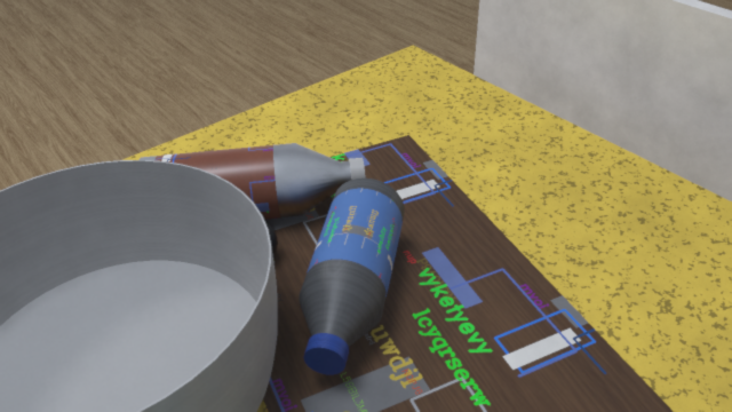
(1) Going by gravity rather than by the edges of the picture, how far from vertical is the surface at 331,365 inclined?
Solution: 0°.
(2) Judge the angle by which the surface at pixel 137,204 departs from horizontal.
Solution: 86°.
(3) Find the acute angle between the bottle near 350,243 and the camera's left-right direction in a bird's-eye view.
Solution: 79°.
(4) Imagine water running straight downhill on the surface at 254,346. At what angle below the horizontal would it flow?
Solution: 88°.
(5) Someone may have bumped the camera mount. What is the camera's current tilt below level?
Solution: 39°.
